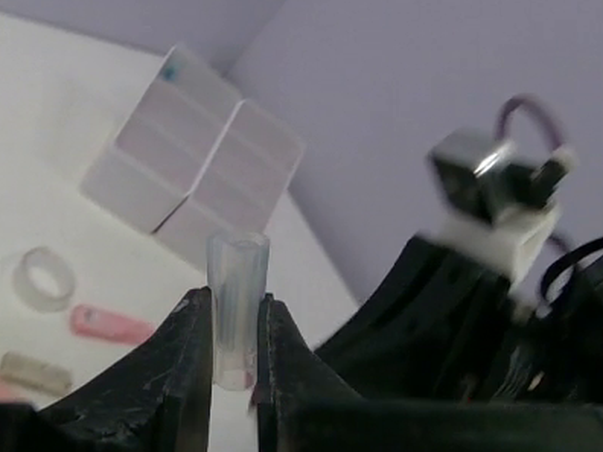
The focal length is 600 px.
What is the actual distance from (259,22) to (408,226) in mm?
419

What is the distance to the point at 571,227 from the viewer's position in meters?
0.751

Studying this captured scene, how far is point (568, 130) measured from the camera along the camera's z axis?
0.751m

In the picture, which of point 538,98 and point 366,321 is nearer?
point 366,321

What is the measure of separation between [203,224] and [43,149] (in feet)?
0.604

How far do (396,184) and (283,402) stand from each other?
816mm

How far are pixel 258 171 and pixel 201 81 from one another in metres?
0.122

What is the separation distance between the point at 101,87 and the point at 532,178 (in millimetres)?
612

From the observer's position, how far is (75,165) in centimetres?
63.0

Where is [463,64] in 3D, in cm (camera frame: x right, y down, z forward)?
(21.6, -21.5, 82.1)

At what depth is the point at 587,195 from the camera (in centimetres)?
74.1

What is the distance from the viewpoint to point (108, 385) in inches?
3.37

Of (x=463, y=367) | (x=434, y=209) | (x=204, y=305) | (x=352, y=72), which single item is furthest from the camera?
(x=352, y=72)

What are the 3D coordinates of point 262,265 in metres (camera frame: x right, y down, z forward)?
(-0.009, 0.009, 0.141)

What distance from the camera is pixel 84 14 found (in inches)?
30.71

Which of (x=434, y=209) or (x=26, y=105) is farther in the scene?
(x=434, y=209)

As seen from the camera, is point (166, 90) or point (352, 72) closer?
point (166, 90)

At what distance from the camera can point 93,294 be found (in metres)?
0.538

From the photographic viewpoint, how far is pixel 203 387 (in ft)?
0.373

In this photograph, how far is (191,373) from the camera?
3.72 inches

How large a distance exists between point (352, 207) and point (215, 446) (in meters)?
0.478

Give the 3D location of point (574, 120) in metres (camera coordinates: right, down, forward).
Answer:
(0.329, -0.127, 0.747)

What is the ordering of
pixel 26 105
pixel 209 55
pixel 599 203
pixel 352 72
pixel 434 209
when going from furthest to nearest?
pixel 209 55 → pixel 352 72 → pixel 434 209 → pixel 599 203 → pixel 26 105
